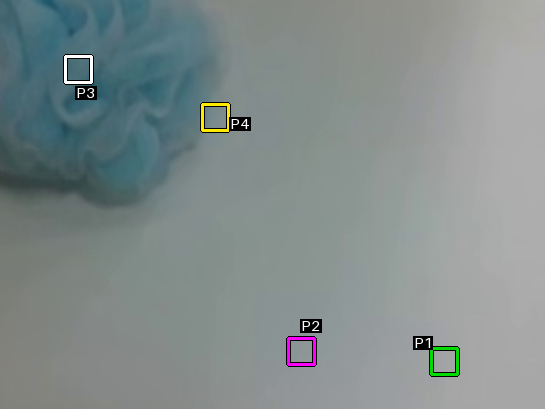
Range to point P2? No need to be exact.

about 32 cm

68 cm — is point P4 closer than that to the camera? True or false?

true

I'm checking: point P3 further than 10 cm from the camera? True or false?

true

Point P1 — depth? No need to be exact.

about 32 cm

